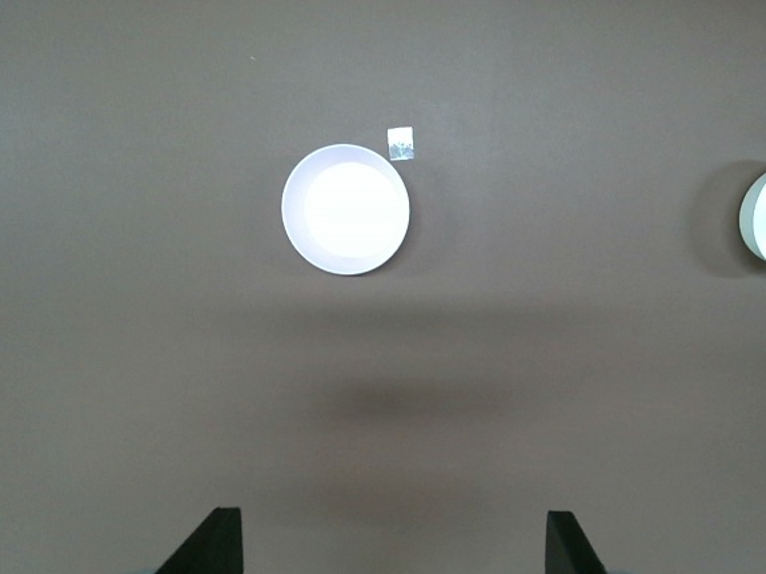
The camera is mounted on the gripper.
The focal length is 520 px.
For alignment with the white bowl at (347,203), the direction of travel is left.
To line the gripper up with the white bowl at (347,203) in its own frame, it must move 0.15 meters up.
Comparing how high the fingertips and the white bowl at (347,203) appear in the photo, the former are lower.
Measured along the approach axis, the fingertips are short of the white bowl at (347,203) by 0.37 meters.
